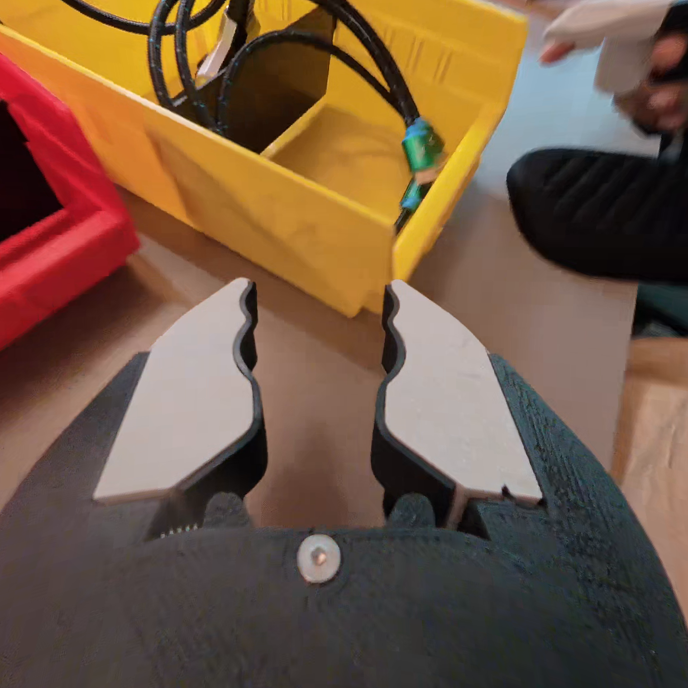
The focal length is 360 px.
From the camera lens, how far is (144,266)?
0.753ft

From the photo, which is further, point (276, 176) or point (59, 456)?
point (276, 176)

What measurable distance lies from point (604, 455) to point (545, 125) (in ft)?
1.009

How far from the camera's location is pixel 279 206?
0.171 meters

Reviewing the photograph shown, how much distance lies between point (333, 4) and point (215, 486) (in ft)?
0.998

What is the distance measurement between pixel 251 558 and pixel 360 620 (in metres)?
0.016

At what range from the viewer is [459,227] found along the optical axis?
28.3 cm

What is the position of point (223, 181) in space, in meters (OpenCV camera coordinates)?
(-0.063, -0.084, 0.177)

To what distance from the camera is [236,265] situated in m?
0.240

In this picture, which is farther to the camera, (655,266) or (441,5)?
(655,266)

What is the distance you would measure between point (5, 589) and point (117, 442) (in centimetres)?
2.4

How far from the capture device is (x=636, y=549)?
6.1cm

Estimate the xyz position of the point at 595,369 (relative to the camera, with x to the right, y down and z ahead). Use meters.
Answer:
(0.161, 0.014, 0.251)

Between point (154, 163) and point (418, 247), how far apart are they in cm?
16.0

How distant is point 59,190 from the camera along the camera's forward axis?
209mm

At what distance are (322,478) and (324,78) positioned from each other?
31.8 cm

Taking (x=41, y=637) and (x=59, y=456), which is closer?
(x=41, y=637)

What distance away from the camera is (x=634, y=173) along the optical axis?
1.006 feet

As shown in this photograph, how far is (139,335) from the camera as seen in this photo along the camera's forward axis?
211mm

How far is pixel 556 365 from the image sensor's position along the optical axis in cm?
24.7

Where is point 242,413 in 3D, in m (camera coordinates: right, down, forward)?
(-0.021, 0.014, 0.076)

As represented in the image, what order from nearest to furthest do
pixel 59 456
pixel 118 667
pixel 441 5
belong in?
pixel 118 667
pixel 59 456
pixel 441 5

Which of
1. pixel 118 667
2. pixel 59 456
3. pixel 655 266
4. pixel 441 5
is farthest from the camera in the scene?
pixel 655 266
